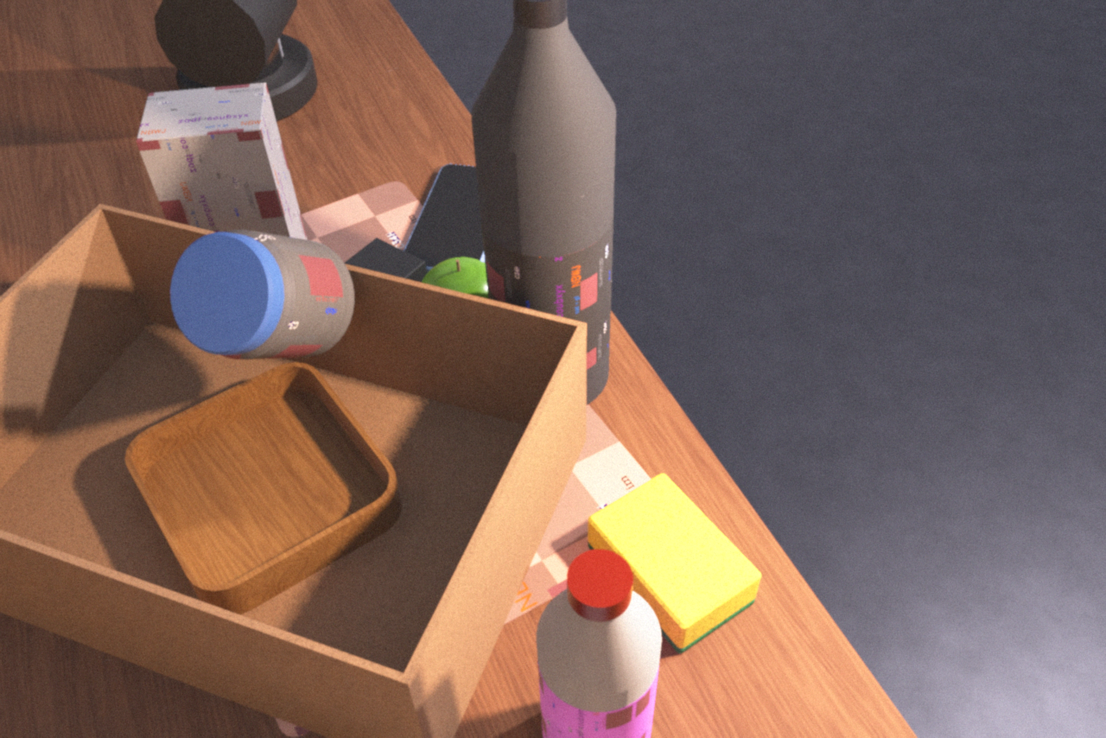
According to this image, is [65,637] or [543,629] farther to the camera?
[65,637]

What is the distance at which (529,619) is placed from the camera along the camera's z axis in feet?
2.090

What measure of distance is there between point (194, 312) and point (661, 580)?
327 mm

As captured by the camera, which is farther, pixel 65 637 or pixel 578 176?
pixel 65 637

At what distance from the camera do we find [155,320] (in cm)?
82.0

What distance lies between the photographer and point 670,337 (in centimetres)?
192.2

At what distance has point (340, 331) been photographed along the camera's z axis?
2.206 feet

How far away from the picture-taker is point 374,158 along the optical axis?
0.976 metres

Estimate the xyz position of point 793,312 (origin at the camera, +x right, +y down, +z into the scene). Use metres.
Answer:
(0.470, -0.111, 1.961)

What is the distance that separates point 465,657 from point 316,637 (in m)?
0.116

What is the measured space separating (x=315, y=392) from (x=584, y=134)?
0.306 metres

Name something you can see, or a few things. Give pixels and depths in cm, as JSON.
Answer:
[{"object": "sponge", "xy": [676, 561], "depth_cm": 62.3}, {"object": "tray", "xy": [263, 486], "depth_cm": 70.4}]

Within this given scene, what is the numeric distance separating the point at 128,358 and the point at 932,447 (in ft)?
4.491

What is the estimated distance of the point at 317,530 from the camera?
2.226ft

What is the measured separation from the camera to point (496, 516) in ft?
1.825

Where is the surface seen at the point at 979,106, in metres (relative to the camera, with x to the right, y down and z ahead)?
(1.029, -0.633, 2.425)

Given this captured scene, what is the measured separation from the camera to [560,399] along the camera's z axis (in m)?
0.629

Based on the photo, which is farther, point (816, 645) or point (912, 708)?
point (912, 708)
